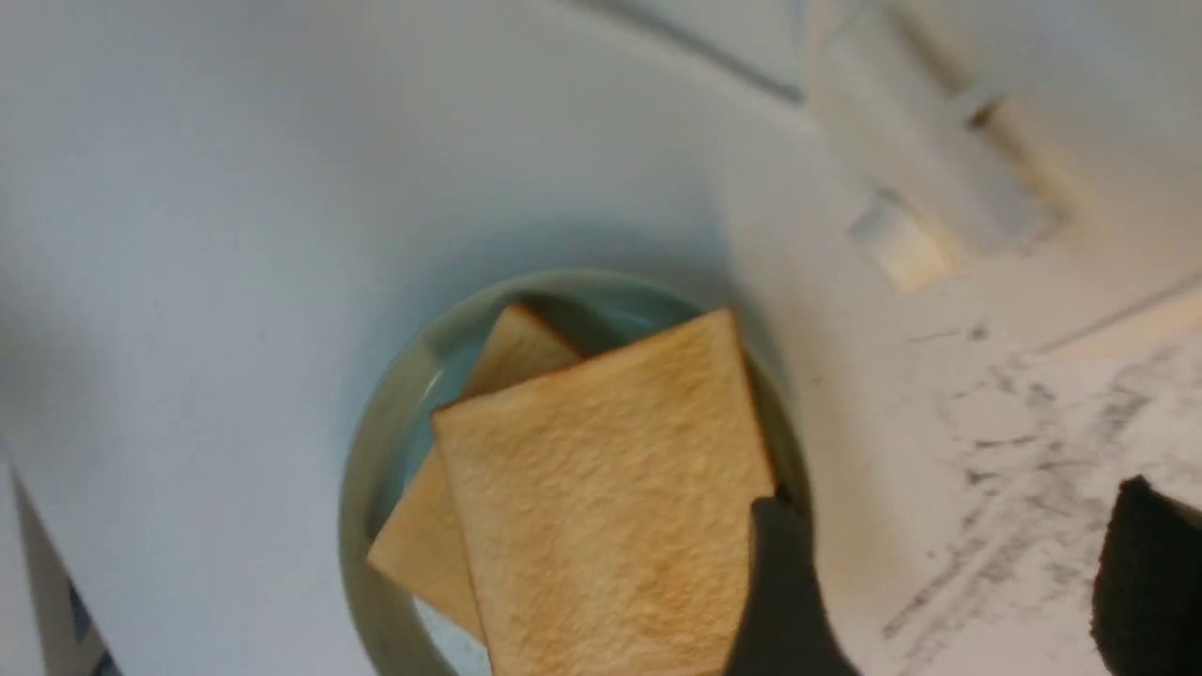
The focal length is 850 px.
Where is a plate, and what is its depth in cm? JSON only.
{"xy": [607, 308], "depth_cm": 33.5}
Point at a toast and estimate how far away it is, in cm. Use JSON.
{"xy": [607, 456], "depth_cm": 29.7}
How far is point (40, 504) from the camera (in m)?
0.42
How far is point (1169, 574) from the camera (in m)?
0.09
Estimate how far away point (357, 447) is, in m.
0.34
